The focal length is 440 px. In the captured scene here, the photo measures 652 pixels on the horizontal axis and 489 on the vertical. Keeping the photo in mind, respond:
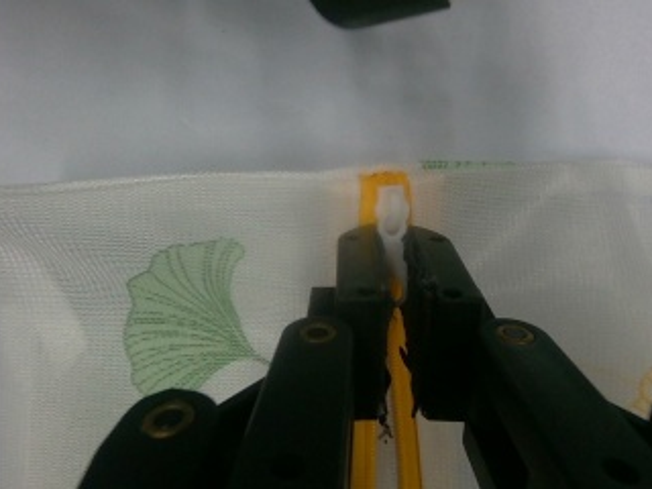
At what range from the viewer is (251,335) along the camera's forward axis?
0.120 metres

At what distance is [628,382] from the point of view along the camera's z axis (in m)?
0.129

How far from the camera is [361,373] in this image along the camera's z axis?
0.079m

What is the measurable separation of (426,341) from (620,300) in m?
0.091

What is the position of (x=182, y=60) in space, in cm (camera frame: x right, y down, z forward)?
(-4.3, -5.5, 13.4)

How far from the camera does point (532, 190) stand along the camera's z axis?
0.424 feet

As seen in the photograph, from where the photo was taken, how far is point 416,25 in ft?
0.454

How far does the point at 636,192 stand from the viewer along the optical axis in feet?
0.437

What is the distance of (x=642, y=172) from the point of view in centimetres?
13.3

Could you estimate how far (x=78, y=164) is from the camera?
0.425ft

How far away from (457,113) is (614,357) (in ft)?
0.292

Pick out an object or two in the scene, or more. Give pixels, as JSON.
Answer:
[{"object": "orange zipper", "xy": [384, 449]}]

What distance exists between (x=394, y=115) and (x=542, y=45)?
0.178 feet

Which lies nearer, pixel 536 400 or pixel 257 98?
pixel 536 400

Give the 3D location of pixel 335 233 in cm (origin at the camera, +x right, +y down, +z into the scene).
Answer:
(0.3, -0.3, 12.2)

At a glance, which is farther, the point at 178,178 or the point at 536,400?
the point at 178,178
